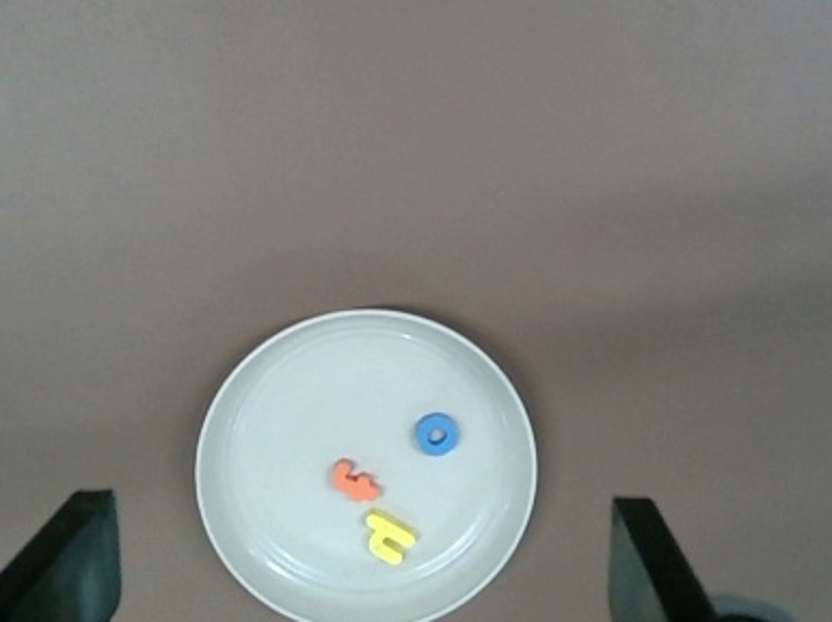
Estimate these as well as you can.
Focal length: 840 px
Distance the end effector must still advance to come level with the plate at <366, 454>?
33.0 centimeters
To grab the plate at <366, 454>, do I steer left or right?
left
